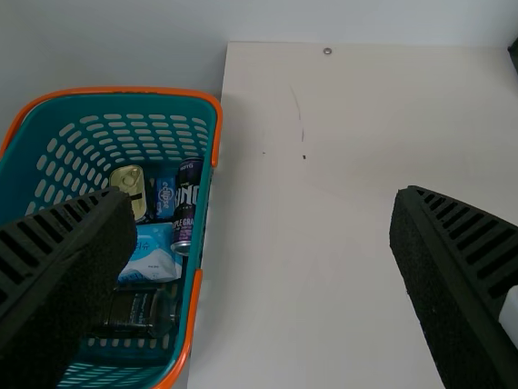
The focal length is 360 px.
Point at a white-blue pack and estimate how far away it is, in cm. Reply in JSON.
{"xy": [154, 262], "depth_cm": 52.8}
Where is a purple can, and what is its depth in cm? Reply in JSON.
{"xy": [188, 180], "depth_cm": 57.5}
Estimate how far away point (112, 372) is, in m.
0.451
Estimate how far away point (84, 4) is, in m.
0.543
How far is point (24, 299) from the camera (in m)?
0.070
